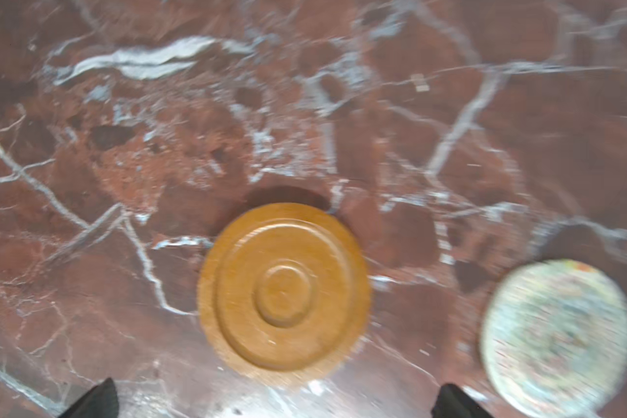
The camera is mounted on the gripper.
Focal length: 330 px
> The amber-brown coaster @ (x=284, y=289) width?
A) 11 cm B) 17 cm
A
